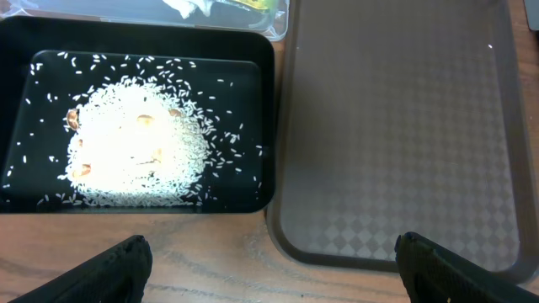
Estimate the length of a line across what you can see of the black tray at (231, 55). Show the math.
Real size ≈ 19.0 cm
Edge pixels: (137, 25), (137, 211)
Apparent size = 211 - 25 = 186 px
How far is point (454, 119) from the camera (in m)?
0.335
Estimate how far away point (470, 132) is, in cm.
33.3
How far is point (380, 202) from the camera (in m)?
0.298
